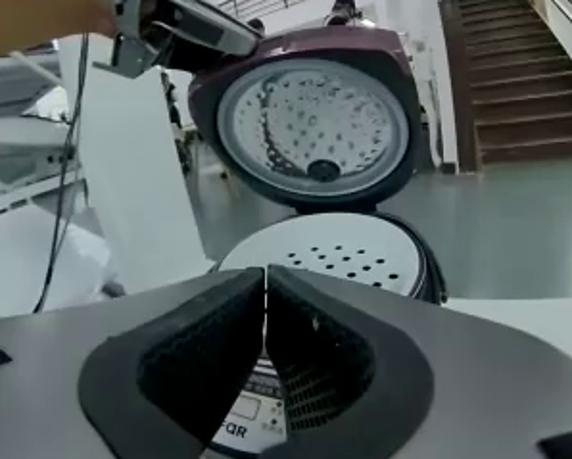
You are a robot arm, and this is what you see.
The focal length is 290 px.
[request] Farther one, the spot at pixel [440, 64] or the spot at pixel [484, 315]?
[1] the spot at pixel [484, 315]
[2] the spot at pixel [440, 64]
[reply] 2
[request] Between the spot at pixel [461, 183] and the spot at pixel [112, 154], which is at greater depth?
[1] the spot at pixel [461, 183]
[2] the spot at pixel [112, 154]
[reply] 1
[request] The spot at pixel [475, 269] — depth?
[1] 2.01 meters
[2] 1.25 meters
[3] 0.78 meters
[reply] 2
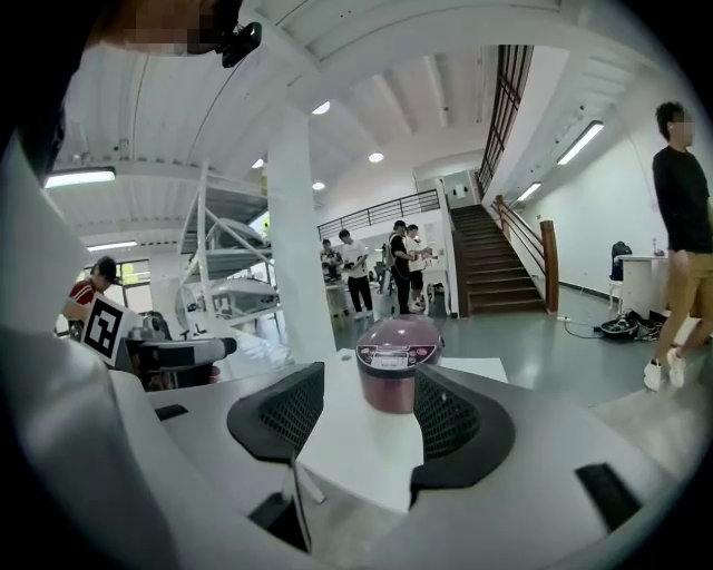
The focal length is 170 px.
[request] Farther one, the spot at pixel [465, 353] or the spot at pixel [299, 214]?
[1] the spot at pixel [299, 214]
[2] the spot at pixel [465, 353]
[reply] 2
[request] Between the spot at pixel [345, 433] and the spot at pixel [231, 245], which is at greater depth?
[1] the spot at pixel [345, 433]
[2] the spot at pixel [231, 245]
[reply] 2
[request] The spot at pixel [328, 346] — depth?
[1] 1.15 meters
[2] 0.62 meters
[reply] 1
